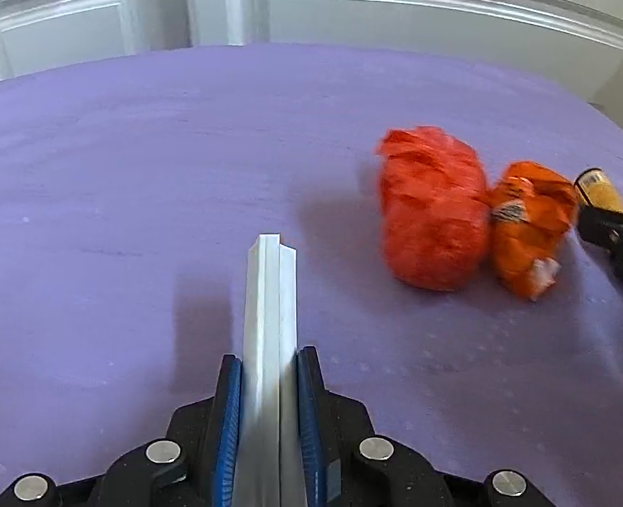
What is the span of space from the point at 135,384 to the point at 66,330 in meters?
0.04

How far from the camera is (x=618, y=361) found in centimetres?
14.6

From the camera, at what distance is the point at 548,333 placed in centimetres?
15.6

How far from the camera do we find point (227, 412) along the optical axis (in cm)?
8.9

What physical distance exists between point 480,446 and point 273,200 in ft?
0.45

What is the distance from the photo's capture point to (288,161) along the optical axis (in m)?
0.22

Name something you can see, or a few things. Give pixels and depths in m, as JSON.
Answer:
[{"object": "flattened white tube", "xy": [271, 351], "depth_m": 0.112}]

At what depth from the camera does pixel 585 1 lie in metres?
0.46

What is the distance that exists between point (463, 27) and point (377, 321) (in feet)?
1.65

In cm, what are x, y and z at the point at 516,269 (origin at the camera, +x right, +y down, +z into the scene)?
(8.1, 0.6, 15.6)

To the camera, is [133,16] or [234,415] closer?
[234,415]

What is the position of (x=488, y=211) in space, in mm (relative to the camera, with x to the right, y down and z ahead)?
(68, -16, 155)

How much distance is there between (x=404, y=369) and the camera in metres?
0.14

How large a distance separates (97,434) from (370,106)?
0.24m

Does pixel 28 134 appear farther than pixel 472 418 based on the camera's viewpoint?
Yes

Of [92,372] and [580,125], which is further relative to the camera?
[580,125]

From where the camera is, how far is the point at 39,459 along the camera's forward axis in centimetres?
10.8

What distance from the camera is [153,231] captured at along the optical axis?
0.593 feet
